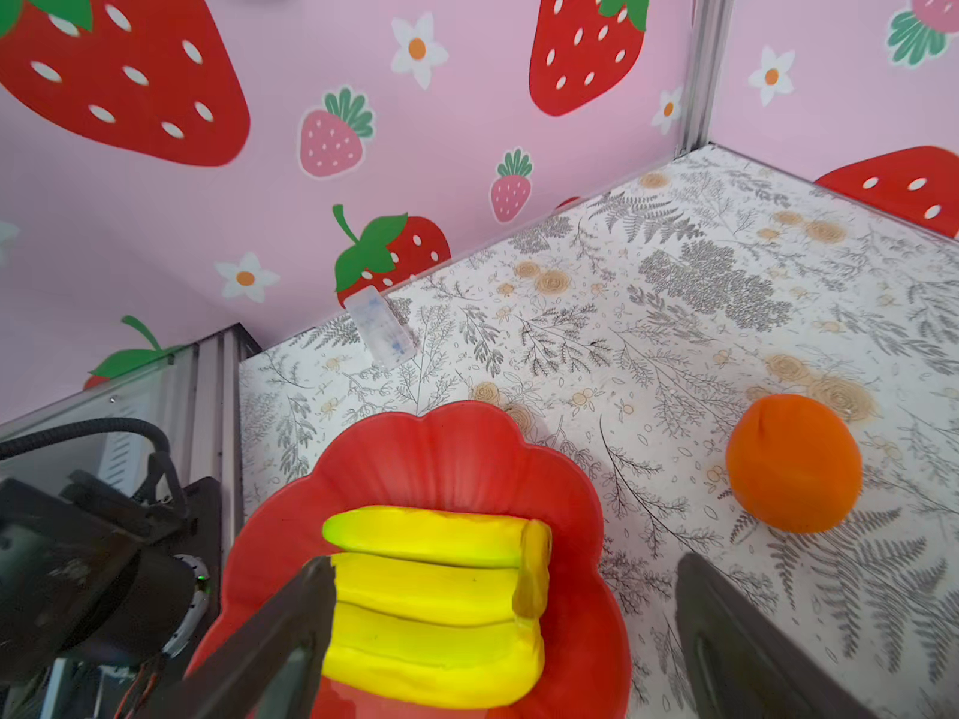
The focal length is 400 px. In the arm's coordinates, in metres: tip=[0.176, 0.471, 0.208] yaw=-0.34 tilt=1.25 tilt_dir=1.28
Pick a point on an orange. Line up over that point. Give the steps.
Orange: at (793, 463)
Where the gripper would land: (551, 690)
Offset right in the image ≈ 0.154 m
Offset up in the image ≈ 0.089 m
Image right, in the arm's axes = (cos(yaw), sin(yaw)) = (cos(-0.34), sin(-0.34)) = (0.943, -0.333)
Image up, in the arm's axes = (-sin(yaw), cos(yaw)) = (0.333, 0.943)
Move = offset right × image right + offset up × image up = 0.154 × (0.943, -0.333) + 0.089 × (0.333, 0.943) = (0.175, 0.033) m
New position = tip + move = (0.176, 0.471) + (0.175, 0.033) = (0.351, 0.504) m
Distance to move = √(0.175² + 0.033²) = 0.178 m
Lined up to begin with (within 0.02 m)? 0.178 ≥ 0.02, so no
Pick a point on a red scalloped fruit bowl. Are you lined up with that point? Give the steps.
Red scalloped fruit bowl: at (455, 460)
Where the gripper would land: (551, 690)
Offset right in the image ≈ -0.061 m
Offset up in the image ≈ 0.131 m
Image right, in the arm's axes = (cos(yaw), sin(yaw)) = (cos(-0.34), sin(-0.34)) = (0.943, -0.333)
Image up, in the arm's axes = (-sin(yaw), cos(yaw)) = (0.333, 0.943)
Move = offset right × image right + offset up × image up = -0.061 × (0.943, -0.333) + 0.131 × (0.333, 0.943) = (-0.014, 0.144) m
New position = tip + move = (0.176, 0.471) + (-0.014, 0.144) = (0.162, 0.615) m
Distance to move = √((-0.014)² + 0.144²) = 0.145 m
Lined up (within 0.02 m)? 0.145 ≥ 0.02, so no
